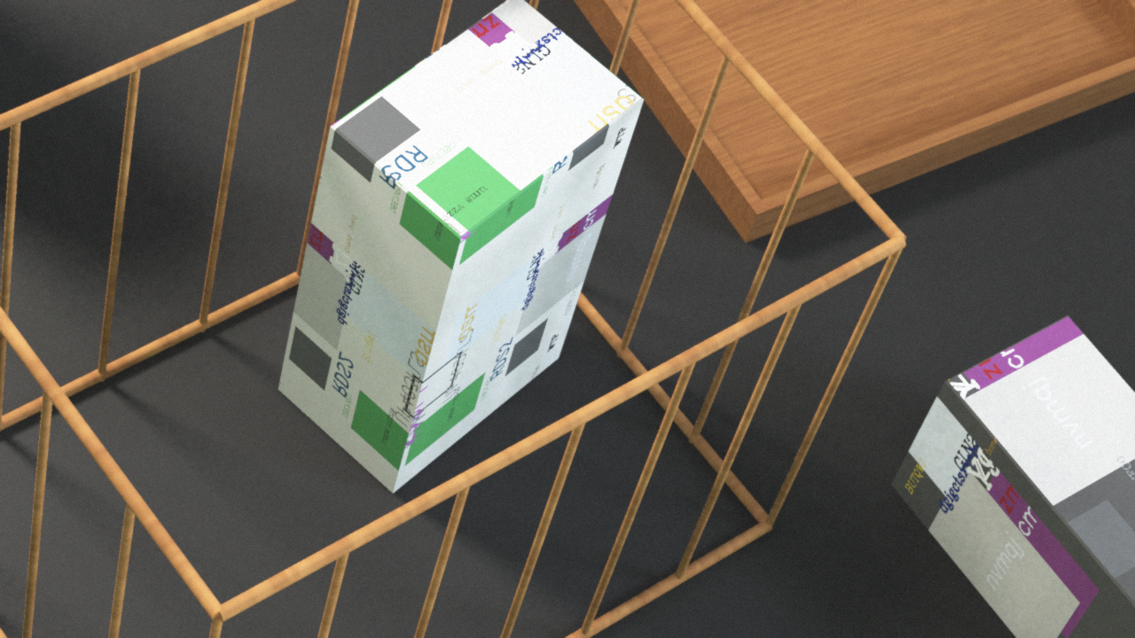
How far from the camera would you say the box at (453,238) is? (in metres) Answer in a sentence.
The camera is separated from the box at (453,238) by 1.009 metres.
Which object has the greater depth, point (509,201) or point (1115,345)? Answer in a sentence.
Between point (509,201) and point (1115,345), the more distant from the lens is point (1115,345).
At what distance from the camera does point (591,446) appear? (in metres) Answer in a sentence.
Along the camera's viewing axis, point (591,446) is 1.167 metres out.
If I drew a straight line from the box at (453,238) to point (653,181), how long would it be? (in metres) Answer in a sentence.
The estimated distance from point (653,181) to the box at (453,238) is 0.251 metres.
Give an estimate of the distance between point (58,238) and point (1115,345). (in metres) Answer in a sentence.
In the real scene, point (58,238) and point (1115,345) are separated by 0.429 metres, point to point.
